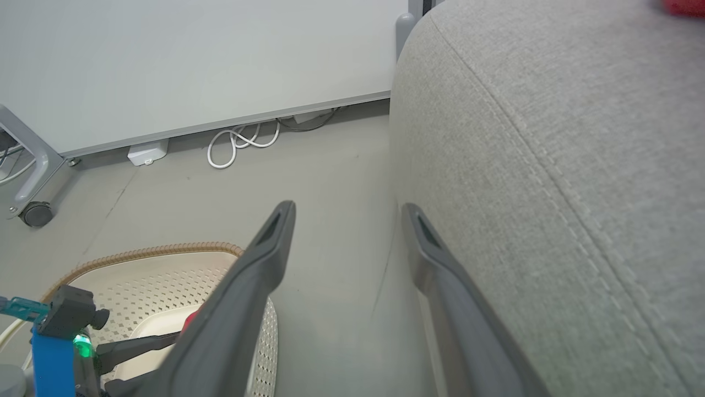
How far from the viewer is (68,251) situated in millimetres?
562

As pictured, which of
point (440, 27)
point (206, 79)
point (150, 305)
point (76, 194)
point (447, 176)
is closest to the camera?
point (447, 176)

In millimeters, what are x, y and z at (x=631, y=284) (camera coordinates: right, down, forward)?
(91, 28, 82)

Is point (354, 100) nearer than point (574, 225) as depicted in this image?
No

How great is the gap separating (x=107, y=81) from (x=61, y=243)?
1.253 feet

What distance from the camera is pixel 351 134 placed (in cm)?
69.1

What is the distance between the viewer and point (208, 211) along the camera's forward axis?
58.5 cm

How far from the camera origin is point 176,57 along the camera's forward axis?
545 mm

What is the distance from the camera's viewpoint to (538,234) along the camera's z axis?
110mm

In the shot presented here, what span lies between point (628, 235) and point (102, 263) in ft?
1.603

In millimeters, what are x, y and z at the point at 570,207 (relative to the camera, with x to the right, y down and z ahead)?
(88, 4, 104)

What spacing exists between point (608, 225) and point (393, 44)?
0.590 meters

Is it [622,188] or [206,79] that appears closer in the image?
[622,188]

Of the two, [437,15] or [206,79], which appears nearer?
[437,15]

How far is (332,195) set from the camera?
1.866 feet

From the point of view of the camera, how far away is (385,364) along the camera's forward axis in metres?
0.362

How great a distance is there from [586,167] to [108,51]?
77.4 cm

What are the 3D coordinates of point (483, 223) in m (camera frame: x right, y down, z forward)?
(0.069, 0.013, 0.138)

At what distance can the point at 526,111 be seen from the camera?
13.6cm

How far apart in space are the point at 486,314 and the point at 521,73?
0.491 ft

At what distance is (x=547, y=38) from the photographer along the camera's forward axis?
159 millimetres

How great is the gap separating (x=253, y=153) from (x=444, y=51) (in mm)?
582

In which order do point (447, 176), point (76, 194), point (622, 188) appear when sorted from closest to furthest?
point (622, 188) → point (447, 176) → point (76, 194)
